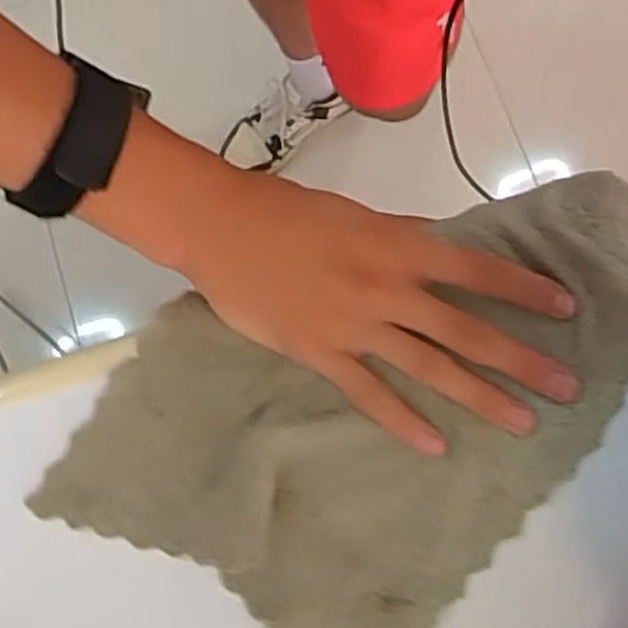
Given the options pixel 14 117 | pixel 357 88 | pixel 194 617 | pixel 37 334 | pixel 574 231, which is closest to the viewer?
pixel 14 117

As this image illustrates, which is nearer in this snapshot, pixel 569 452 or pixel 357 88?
pixel 569 452

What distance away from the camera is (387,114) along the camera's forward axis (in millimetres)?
829

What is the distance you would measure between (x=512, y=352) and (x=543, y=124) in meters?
1.644

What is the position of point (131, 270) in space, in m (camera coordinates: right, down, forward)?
(-0.331, -0.080, 1.437)

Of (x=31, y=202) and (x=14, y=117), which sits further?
(x=31, y=202)

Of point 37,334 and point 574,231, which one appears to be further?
point 37,334

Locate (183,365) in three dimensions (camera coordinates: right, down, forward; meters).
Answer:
(-0.063, 0.025, 0.384)

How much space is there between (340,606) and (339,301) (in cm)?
13.7

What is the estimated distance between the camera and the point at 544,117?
185.9cm

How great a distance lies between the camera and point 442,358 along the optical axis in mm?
359

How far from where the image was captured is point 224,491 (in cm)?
36.0

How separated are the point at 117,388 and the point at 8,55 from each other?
0.163 meters

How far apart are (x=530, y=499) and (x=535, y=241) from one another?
12.3 centimetres

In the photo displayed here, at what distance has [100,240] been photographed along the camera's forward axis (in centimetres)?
143.4

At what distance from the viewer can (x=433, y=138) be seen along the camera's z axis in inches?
56.96

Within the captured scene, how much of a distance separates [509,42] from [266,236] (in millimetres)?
1808

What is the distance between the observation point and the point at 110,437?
38.3 cm

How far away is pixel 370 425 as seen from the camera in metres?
0.367

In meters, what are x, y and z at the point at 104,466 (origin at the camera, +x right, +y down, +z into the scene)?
(-0.099, 0.072, 0.380)

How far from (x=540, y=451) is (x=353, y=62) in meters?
0.470

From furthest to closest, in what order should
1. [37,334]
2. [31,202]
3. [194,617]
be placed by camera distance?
[37,334]
[194,617]
[31,202]

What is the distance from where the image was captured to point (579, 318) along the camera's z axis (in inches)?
14.47
